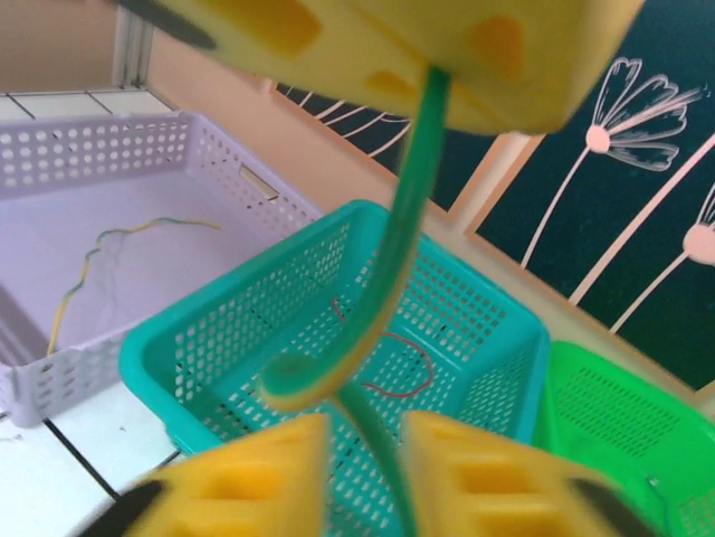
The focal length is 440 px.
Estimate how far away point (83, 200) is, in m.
0.47
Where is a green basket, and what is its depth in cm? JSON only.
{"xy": [604, 418], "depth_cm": 51.2}
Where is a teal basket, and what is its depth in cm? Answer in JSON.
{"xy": [192, 360], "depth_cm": 32.8}
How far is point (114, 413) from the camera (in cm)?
33.2
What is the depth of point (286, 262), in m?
0.40
